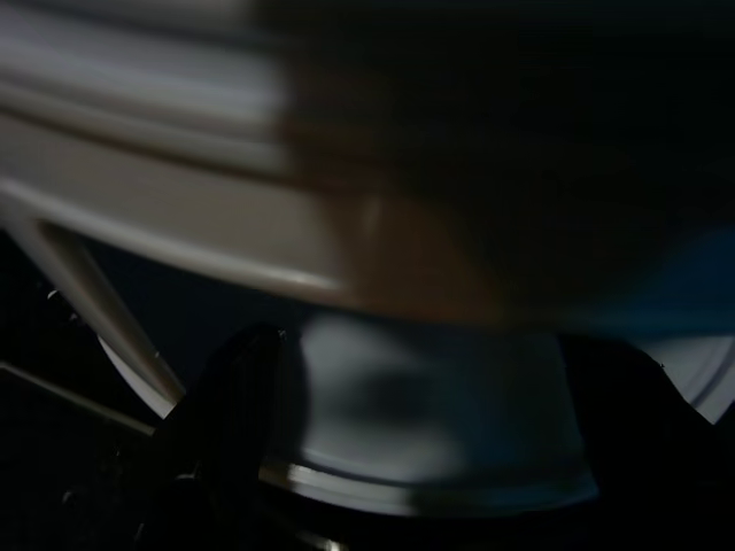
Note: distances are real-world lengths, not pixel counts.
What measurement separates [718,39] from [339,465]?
5.03 inches

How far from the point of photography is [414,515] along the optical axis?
12.9 cm

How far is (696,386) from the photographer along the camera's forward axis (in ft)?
0.406

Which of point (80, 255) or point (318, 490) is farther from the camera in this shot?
point (318, 490)

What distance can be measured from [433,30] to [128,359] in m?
0.096

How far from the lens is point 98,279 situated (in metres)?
0.099

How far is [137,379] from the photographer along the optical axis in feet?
0.423

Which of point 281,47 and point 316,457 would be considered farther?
point 316,457

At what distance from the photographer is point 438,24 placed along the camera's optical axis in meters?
0.088

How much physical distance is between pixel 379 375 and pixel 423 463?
0.027 metres

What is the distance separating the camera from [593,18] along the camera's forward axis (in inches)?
3.35

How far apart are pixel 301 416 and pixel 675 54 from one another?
12.1 cm

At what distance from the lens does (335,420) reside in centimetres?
13.2

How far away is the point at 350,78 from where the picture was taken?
0.083 metres

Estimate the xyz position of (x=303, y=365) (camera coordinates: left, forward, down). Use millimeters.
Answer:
(20, 132, 25)

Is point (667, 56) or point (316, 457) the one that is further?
point (316, 457)

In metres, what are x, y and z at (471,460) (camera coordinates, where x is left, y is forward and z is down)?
(-0.026, 0.124, 0.049)

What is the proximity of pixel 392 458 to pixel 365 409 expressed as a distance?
15 mm

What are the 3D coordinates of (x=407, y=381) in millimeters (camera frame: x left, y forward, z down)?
(-9, 125, 28)

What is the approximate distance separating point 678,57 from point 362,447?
114mm

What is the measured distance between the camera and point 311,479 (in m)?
0.132
